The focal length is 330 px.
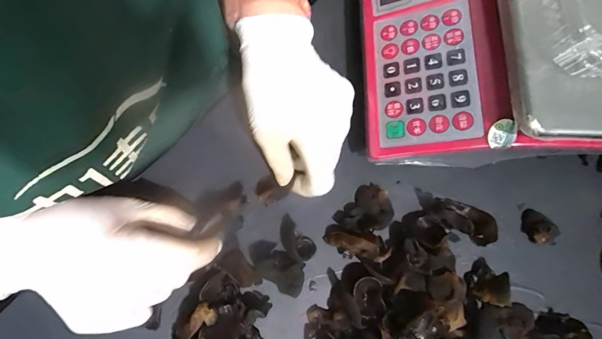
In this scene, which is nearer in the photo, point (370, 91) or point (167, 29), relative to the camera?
point (167, 29)

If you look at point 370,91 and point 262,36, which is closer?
point 262,36

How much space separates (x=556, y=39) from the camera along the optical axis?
0.756 ft

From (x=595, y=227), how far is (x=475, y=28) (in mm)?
220

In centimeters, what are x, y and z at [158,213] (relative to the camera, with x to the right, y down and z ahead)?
(-10.6, 3.3, 24.7)

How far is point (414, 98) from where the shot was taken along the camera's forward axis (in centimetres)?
27.7

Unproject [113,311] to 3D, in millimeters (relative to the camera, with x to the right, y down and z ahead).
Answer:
(-128, 97, 228)

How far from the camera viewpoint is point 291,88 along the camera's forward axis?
24.7 centimetres

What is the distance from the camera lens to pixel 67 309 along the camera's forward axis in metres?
0.220

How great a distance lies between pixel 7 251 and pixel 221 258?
140 mm

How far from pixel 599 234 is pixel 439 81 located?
0.215m

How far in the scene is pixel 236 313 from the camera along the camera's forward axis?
27.1 cm

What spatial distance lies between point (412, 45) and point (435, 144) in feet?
0.297

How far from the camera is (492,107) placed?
24.7cm

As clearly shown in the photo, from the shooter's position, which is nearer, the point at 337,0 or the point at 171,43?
the point at 171,43

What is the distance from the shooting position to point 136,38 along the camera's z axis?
0.541ft

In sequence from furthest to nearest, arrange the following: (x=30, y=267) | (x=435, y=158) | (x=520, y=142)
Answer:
(x=435, y=158) → (x=520, y=142) → (x=30, y=267)

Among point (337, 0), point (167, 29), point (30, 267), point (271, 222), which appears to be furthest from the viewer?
point (337, 0)

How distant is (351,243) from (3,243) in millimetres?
239

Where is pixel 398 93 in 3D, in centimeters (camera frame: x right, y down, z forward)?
(8.3, -6.4, 28.3)

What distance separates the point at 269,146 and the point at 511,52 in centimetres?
18.5

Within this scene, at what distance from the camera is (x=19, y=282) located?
0.709 feet

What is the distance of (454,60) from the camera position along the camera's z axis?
26.9 centimetres
